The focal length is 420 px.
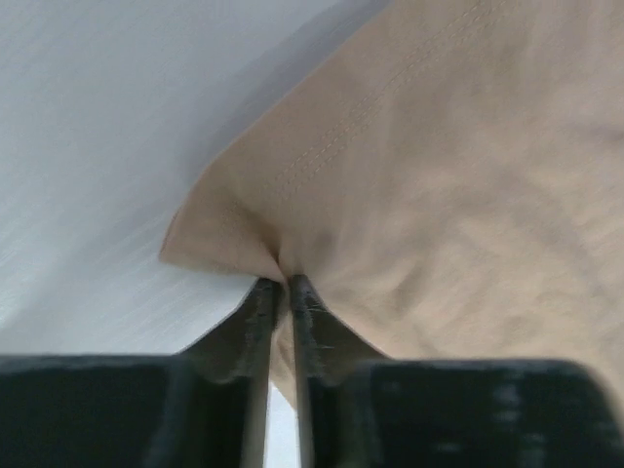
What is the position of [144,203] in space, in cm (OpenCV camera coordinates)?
(-5.7, -1.0, 13.9)

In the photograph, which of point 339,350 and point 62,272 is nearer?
point 339,350

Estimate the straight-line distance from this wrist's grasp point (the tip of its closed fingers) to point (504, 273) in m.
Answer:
0.08

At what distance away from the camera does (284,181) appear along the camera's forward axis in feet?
0.46

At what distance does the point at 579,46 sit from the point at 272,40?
0.320 ft

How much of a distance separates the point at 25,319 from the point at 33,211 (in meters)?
0.04

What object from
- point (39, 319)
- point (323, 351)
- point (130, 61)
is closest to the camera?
point (323, 351)

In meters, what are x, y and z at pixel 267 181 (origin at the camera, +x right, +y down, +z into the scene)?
(-0.015, -0.017, 0.138)

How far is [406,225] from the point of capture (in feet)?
0.48

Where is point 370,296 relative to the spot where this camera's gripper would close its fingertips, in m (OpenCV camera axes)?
(0.032, 0.003, 0.004)

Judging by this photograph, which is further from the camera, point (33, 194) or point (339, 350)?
point (33, 194)

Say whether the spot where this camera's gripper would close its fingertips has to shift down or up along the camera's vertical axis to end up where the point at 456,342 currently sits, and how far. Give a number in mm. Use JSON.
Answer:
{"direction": "down", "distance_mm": 22}

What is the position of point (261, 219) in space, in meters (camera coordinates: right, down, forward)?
(-0.017, -0.005, 0.142)

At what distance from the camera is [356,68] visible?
13.2cm

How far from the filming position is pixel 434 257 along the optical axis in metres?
0.15

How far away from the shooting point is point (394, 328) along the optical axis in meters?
0.16

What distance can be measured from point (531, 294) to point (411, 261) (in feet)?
0.16

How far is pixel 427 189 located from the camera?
145 mm

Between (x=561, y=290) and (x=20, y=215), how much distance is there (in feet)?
0.64

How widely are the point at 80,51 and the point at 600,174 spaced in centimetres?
17.6

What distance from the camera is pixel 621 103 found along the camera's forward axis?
0.14 m

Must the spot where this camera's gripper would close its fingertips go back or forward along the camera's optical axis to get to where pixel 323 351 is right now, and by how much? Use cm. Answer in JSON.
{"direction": "back", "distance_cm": 6.7}

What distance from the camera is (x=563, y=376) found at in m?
0.04

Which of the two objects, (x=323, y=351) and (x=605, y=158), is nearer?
(x=323, y=351)

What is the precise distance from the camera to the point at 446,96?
0.449 feet

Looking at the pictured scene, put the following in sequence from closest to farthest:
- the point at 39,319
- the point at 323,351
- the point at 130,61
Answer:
the point at 323,351
the point at 130,61
the point at 39,319

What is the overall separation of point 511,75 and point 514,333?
3.71 inches
